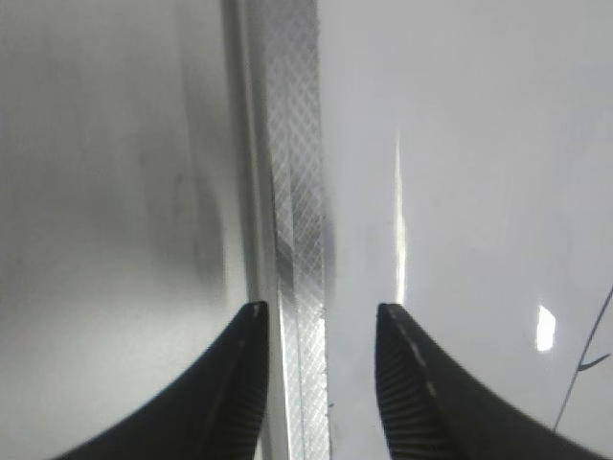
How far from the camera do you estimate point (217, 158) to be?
0.116 m

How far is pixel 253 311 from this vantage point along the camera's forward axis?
0.115m

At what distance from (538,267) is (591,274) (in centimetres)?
3.7

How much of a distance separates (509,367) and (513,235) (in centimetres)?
5.8

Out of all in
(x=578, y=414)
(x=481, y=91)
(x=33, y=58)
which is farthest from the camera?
(x=578, y=414)

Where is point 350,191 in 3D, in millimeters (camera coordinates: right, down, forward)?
(12, -7, 132)

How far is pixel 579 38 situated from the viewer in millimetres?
158

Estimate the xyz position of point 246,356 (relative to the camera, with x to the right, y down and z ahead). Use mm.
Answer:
(-12, 28, 93)

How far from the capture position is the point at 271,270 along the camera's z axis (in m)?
0.126

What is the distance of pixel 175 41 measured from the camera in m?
0.106

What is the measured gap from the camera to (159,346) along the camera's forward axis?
0.414 ft

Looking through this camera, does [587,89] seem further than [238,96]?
Yes

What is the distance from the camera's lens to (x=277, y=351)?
0.133 metres

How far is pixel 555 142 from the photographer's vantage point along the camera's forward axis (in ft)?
0.539

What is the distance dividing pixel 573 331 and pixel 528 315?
0.114 ft

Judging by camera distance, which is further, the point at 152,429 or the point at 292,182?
the point at 292,182

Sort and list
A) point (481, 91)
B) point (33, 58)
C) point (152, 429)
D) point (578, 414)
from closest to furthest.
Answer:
1. point (152, 429)
2. point (33, 58)
3. point (481, 91)
4. point (578, 414)

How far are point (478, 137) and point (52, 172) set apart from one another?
11.9 centimetres

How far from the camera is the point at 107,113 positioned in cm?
10.5

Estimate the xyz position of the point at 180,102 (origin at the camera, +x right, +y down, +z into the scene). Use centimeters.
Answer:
(-2.9, -2.6, 10.9)

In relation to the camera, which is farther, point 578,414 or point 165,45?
point 578,414

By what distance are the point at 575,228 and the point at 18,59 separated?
187 millimetres
